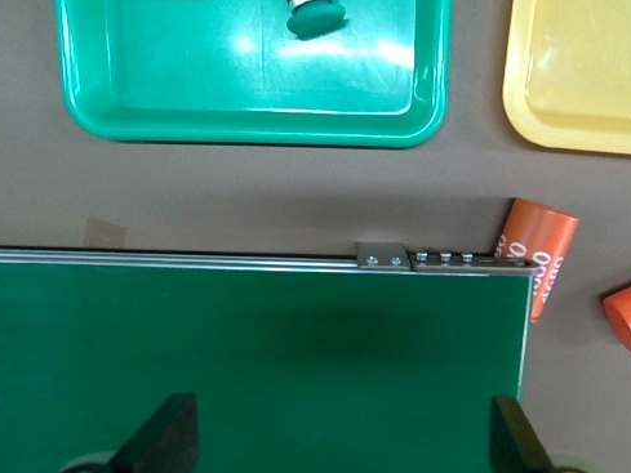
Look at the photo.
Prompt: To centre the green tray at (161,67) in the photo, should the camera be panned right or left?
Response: left

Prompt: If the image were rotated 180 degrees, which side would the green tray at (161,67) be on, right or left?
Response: right

